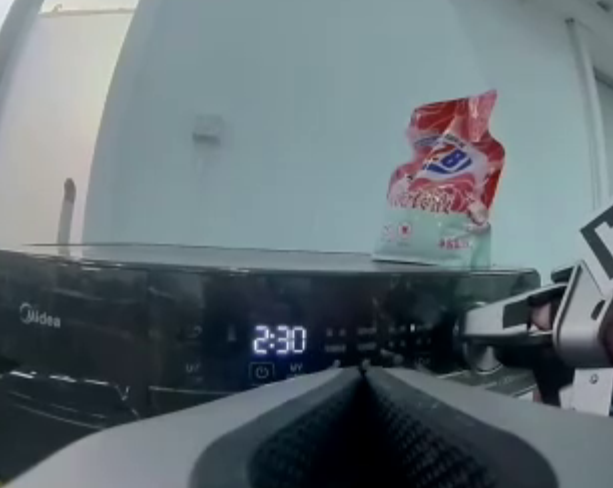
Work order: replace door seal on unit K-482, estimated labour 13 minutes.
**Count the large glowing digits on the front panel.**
There are three large glowing digits.

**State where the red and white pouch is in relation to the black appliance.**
On top of it

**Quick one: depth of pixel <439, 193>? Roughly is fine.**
356 mm

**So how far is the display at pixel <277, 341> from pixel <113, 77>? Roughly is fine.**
1174 mm

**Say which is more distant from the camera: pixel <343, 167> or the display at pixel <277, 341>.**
pixel <343, 167>

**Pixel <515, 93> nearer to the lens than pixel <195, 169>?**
no

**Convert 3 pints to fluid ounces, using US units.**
48 US fluid ounces

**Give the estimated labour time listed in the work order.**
The estimated labour time is 13 minutes.

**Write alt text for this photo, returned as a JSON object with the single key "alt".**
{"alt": "A black Midea appliance showing 2:30, with a red and white pouch on top and gripper jaws in the foreground"}

